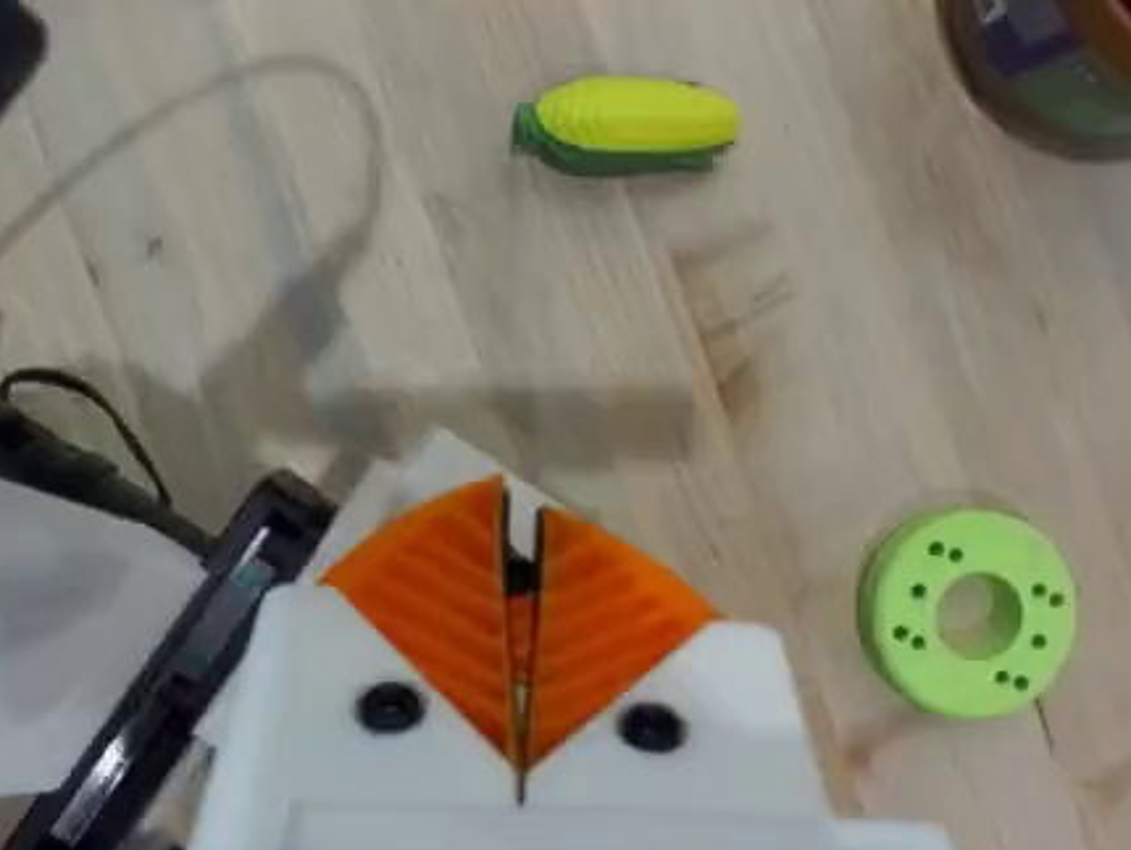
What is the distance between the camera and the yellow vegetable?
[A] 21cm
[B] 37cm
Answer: B
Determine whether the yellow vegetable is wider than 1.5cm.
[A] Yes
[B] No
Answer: A
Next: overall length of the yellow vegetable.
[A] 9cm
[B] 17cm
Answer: A
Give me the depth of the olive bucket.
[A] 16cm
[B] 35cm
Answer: B
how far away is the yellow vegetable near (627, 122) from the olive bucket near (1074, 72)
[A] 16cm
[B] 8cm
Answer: A
